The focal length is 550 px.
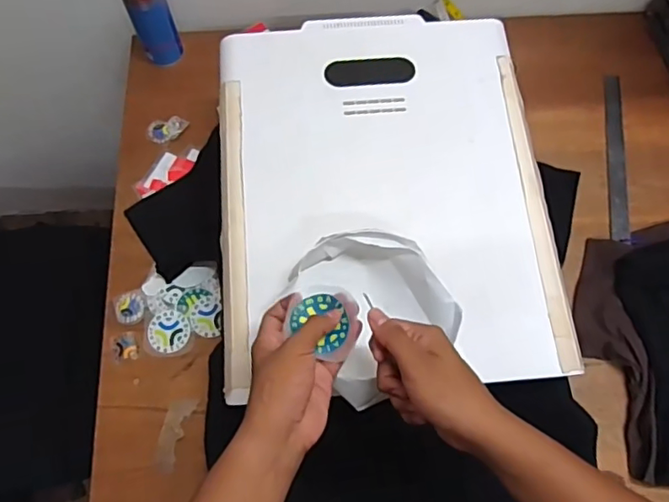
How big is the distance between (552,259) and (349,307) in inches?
11.21

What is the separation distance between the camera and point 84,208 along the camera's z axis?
178.1 cm

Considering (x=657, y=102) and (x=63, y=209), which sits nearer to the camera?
(x=657, y=102)

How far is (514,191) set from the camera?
2.242ft

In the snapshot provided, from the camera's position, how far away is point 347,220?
690 millimetres

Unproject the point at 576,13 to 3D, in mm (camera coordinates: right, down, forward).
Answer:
(452, -443, 1021)

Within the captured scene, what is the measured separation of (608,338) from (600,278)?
0.095m

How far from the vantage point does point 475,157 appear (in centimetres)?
70.3

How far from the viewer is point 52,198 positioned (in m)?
1.735

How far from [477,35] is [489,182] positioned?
0.750 feet

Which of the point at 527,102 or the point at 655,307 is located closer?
the point at 655,307

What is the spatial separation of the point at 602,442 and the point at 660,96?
0.576 meters

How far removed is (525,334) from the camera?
2.104 ft

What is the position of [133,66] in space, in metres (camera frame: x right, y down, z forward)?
(-0.359, -0.330, 0.983)

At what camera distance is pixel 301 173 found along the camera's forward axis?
0.698m

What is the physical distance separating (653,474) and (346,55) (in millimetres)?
688

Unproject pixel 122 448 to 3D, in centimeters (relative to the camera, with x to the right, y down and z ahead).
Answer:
(-27.2, 25.3, 70.9)

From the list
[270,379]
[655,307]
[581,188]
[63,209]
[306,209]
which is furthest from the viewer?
[63,209]

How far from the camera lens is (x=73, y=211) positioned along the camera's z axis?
1771mm

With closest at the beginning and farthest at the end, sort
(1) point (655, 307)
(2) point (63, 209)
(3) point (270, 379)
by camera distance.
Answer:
(3) point (270, 379), (1) point (655, 307), (2) point (63, 209)

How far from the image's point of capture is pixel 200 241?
827mm

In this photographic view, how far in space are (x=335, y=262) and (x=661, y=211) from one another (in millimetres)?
568

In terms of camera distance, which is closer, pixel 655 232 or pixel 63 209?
pixel 655 232
